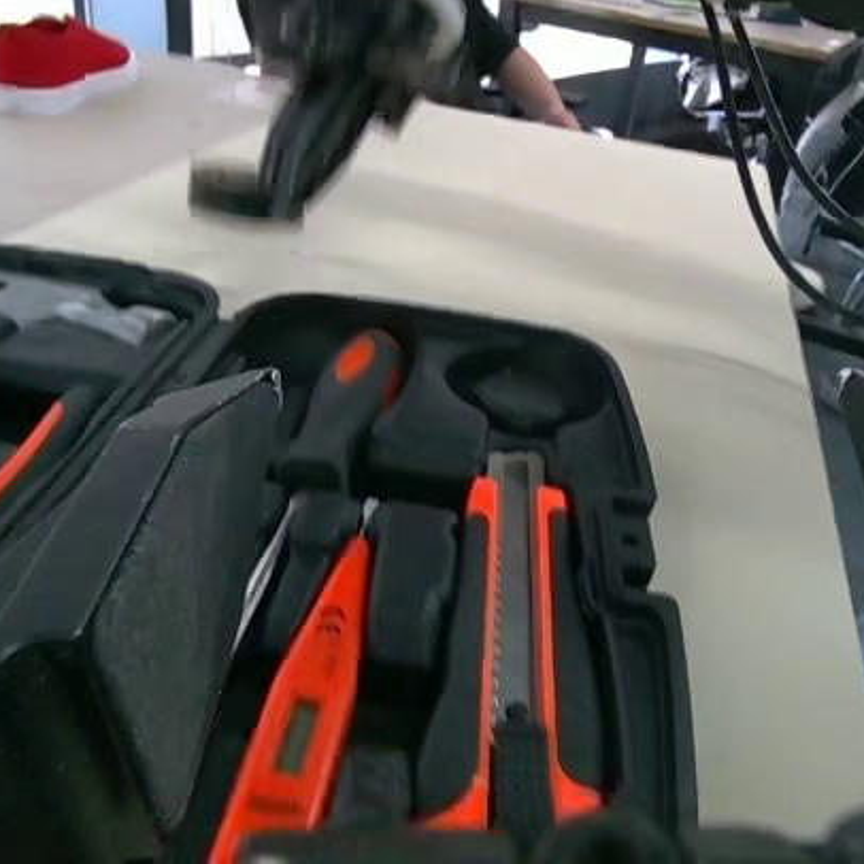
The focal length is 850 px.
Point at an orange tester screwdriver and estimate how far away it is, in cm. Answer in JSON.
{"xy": [284, 788], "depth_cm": 15.3}
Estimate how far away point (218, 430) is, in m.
0.081
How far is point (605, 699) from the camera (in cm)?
18.2
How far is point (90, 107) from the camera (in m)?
0.622
